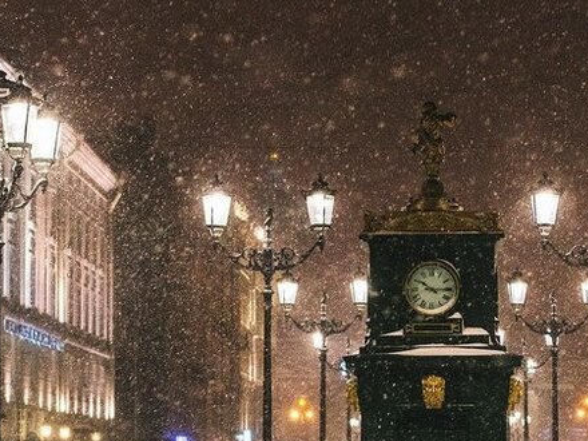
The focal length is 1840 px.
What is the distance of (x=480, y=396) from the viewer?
15146 millimetres

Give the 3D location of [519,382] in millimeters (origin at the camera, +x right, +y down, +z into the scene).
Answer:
(1898, 1370, 15433)

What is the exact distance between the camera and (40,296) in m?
74.8

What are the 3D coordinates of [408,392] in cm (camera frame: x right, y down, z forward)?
(94, 142, 1518)

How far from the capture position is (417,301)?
50.6ft

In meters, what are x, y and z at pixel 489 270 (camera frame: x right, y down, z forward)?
(1.66, 0.42, 15.53)

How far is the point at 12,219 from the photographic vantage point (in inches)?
2681

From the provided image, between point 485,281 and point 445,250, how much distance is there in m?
0.43

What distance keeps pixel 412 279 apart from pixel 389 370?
83 centimetres

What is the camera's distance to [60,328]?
78272 mm

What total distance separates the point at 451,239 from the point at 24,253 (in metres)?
57.1

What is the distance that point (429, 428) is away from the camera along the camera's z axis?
15118mm

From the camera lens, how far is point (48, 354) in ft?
249

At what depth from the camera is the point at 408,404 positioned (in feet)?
49.7

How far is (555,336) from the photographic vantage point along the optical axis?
34.6 meters

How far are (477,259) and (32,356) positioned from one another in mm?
58282
